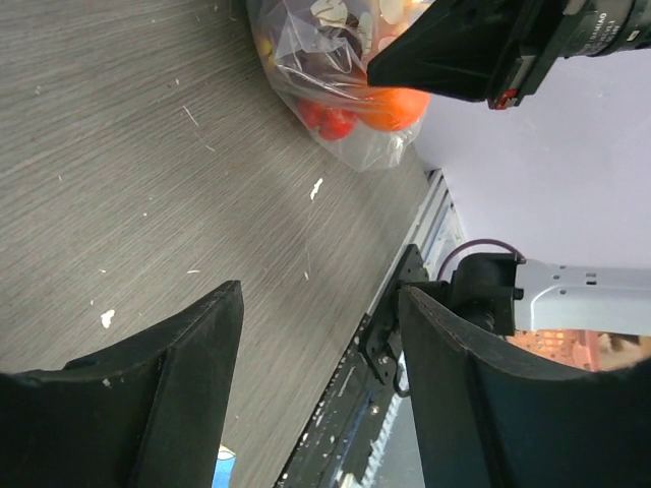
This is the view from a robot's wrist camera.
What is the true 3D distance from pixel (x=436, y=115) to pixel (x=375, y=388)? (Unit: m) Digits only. 0.452
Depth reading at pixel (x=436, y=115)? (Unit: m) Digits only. 0.660
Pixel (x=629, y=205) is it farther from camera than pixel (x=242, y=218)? yes
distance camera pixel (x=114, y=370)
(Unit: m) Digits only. 0.068
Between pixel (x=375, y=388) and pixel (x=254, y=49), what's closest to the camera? pixel (x=254, y=49)
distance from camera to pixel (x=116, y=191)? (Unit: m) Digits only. 0.241
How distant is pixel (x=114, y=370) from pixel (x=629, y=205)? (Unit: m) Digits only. 0.759
